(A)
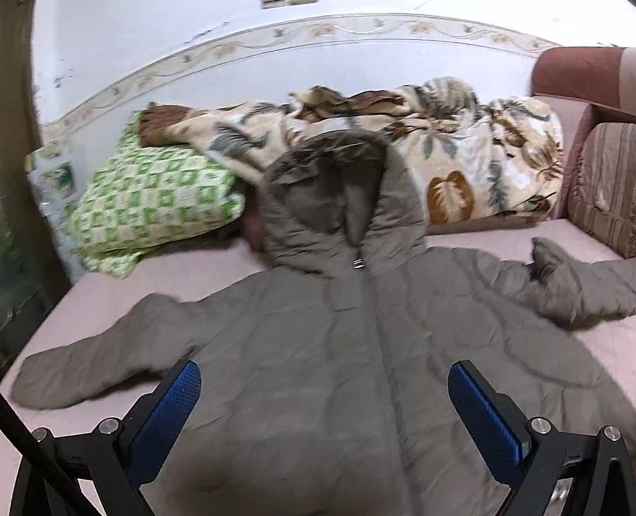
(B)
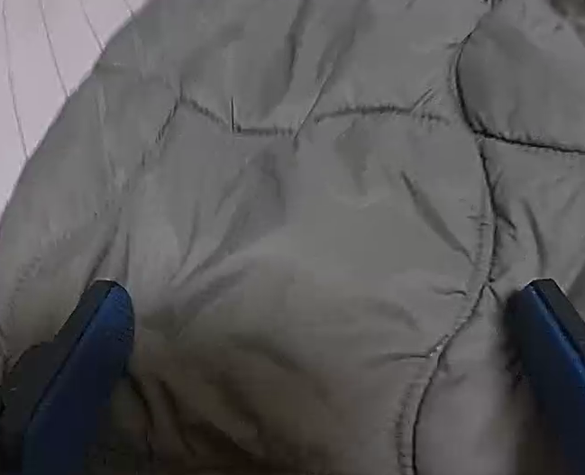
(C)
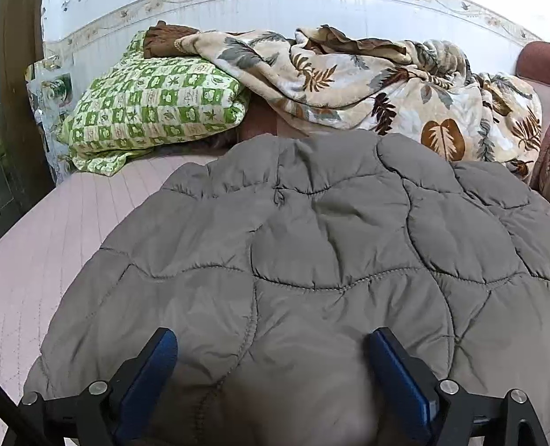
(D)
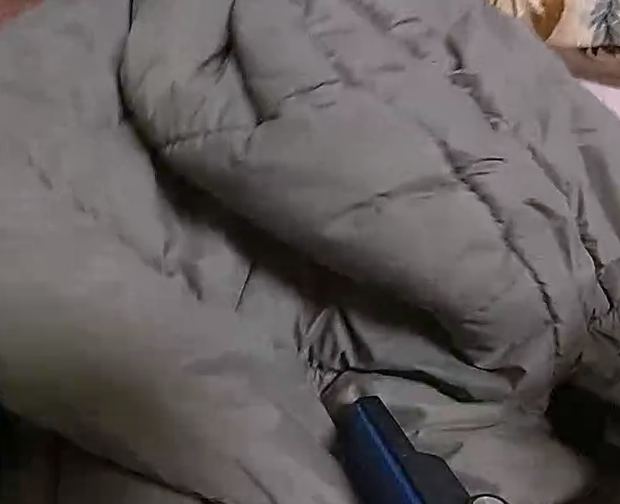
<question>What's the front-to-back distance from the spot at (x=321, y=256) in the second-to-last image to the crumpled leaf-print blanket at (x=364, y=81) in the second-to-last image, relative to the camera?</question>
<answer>0.396 m.</answer>
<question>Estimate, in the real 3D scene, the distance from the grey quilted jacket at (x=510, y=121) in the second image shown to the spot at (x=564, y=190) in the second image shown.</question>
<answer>0.025 m.</answer>
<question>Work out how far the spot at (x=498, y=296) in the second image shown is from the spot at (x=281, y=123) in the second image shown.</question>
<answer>0.076 m.</answer>
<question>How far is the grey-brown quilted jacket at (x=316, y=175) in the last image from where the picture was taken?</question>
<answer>0.113 m.</answer>
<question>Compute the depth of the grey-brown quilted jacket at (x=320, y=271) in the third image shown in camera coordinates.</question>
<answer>0.129 m.</answer>
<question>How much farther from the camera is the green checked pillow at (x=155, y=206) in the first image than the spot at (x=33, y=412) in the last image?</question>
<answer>0.452 m.</answer>
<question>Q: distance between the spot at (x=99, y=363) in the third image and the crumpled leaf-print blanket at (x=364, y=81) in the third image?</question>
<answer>0.648 m.</answer>
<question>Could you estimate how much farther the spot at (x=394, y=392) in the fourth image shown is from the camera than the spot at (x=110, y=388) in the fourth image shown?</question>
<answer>0.025 m.</answer>
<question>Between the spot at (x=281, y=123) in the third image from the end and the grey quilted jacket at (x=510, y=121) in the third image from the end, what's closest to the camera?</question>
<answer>The grey quilted jacket at (x=510, y=121) in the third image from the end.</answer>
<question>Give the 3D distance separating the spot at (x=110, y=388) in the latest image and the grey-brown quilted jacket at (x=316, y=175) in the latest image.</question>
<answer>0.062 m.</answer>
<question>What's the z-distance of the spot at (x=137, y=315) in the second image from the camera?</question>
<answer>0.119 m.</answer>
